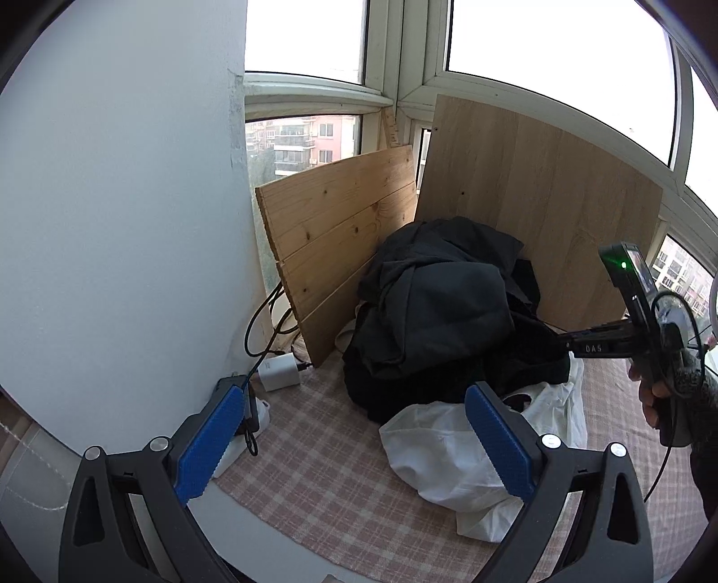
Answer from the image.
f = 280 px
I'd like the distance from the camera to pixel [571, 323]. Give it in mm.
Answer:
roughly 480 millimeters
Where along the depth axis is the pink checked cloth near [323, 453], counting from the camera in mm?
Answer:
roughly 311 millimeters
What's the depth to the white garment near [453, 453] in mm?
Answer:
roughly 251 millimeters
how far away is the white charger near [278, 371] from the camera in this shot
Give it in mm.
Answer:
roughly 357 millimeters
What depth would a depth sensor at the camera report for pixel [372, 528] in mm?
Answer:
roughly 237 millimeters
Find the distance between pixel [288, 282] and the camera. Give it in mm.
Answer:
roughly 330 millimeters
